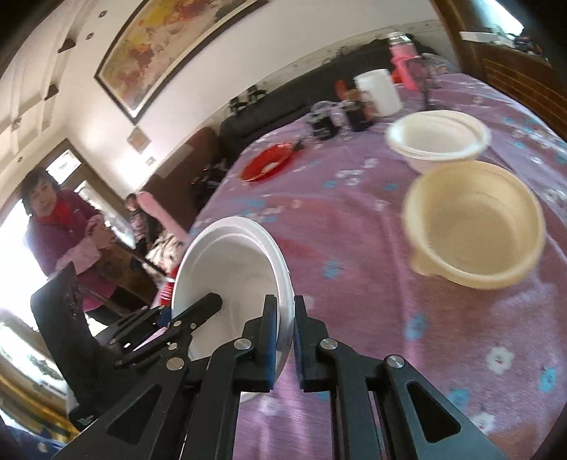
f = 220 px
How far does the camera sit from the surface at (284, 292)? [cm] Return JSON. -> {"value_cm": 11.0}
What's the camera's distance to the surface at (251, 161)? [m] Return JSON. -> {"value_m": 0.577}
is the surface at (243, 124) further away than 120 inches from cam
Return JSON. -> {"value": false}
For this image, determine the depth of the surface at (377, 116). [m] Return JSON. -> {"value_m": 0.409}
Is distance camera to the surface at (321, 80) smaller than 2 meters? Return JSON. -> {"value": true}
